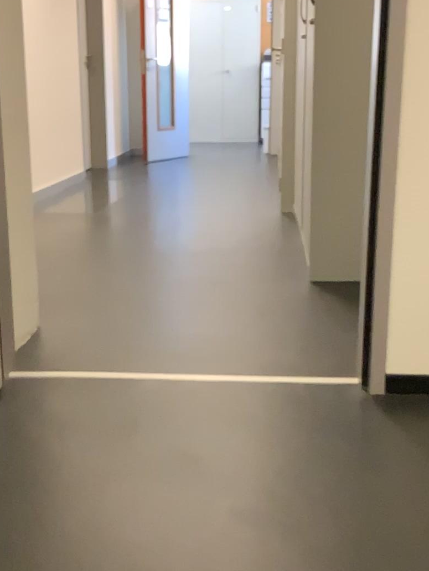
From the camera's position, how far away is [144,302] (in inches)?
121

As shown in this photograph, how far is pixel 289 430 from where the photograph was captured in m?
1.92

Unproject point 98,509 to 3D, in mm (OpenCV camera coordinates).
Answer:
(-203, 395, 1549)

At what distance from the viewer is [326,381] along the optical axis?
2.23 meters

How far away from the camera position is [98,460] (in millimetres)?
1761

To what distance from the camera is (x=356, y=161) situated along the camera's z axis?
3344 millimetres

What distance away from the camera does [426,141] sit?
6.64 ft

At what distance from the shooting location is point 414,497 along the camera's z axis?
1.60m

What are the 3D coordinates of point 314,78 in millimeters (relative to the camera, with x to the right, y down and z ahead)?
(378, -782, 3392)

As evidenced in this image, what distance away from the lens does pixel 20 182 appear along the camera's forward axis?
2508 millimetres

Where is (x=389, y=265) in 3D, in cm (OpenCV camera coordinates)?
(41, -5, 209)

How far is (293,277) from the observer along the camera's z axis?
137 inches
